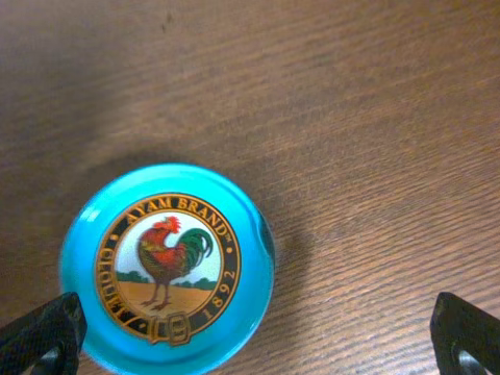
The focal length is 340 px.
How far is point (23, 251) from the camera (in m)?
0.147
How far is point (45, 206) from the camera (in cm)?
15.3
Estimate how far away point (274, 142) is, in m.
0.165
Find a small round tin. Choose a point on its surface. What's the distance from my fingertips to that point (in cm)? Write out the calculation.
Where the fingertips would meet: pixel (258, 310), depth ~ 9.5 cm
Small round tin: pixel (169, 253), depth ~ 11.7 cm
Ahead = object depth - fingertip depth = 11.7 - 9.5 = 2.2 cm
Right of the fingertips ~ -3.1 cm
Down from the fingertips ~ -1.2 cm
Total distance = sqrt(ahead**2 + right**2 + down**2) = sqrt(2.2**2 + (-3.1)**2 + (-1.2)**2) = 4.0 cm
